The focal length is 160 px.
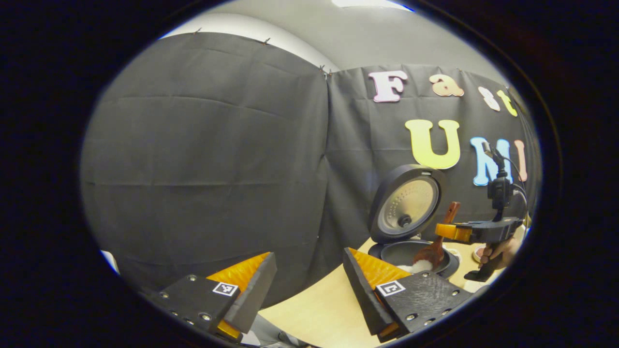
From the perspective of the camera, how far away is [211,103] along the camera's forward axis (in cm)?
51.7

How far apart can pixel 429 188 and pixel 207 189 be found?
0.787m

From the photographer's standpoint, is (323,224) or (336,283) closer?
(336,283)

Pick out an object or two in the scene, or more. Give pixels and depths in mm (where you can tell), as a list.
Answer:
- black rice cooker [411, 248]: 366 mm
- wooden spoon [435, 246]

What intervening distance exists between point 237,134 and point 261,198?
1.208ft

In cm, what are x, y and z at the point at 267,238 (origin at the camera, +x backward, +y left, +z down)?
(-71.6, 21.6, 36.5)

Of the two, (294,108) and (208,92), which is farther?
(294,108)

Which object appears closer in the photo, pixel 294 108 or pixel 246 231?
pixel 246 231

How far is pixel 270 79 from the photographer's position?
29.77 inches

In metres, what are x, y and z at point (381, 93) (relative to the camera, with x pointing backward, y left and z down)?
(-0.900, -0.538, -0.691)

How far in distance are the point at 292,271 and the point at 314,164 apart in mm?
820

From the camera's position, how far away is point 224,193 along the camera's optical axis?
0.582m

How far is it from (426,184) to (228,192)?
727 millimetres

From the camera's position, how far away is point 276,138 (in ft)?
2.605

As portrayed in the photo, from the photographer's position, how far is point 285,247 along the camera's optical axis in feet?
2.582

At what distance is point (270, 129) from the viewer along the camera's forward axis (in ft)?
2.510

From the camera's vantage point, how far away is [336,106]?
1.093 m

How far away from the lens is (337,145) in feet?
3.458
